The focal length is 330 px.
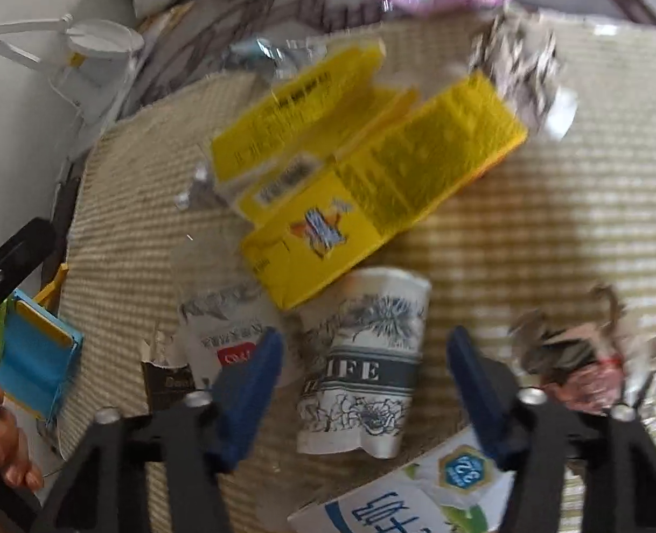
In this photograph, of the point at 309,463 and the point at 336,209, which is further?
the point at 309,463

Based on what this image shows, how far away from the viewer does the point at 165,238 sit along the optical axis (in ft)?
0.864

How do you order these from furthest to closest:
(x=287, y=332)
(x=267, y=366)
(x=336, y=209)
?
1. (x=287, y=332)
2. (x=336, y=209)
3. (x=267, y=366)

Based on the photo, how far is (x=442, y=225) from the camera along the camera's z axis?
17.1cm

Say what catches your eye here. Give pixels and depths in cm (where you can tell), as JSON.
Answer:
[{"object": "blue toy", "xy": [34, 358]}, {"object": "crushed white paper cup", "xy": [363, 358], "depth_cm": 13.4}, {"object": "paper ball", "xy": [524, 62], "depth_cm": 11.5}, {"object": "crumpled wrapper", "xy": [578, 358], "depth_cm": 9.2}, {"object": "milk carton", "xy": [406, 514], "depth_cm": 10.9}]

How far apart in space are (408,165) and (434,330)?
0.085 meters

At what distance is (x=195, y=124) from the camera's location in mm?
290

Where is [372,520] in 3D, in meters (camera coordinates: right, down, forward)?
(0.016, 0.113, 0.113)

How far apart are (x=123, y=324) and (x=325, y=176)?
251mm

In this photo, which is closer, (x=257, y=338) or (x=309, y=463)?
(x=257, y=338)

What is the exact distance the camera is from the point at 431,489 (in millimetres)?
108

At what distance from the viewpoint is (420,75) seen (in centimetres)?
20.1

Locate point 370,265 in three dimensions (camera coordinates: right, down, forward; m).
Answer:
(0.024, -0.001, 0.182)

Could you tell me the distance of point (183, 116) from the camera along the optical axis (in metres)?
0.305

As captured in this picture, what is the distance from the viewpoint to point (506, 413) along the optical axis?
68 millimetres

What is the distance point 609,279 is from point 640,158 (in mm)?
85

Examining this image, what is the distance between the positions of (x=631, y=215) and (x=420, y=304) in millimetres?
135

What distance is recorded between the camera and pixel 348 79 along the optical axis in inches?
6.13
